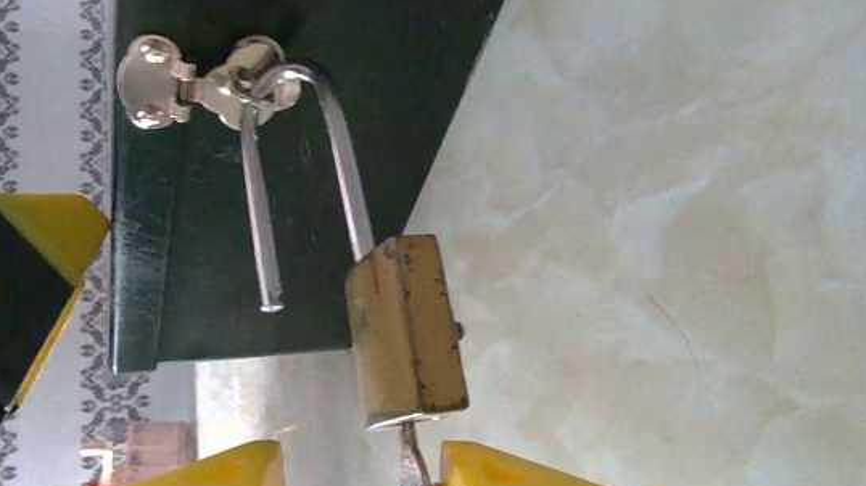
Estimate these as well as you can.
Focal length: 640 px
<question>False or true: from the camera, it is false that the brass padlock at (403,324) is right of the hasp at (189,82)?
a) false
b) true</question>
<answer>a)</answer>
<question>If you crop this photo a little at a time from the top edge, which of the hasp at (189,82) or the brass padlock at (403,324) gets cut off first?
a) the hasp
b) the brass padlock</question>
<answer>a)</answer>
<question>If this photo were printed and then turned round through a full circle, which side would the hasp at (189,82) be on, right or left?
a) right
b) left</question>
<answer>b)</answer>
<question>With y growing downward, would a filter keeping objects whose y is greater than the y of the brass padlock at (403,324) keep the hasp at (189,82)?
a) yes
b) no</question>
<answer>b)</answer>
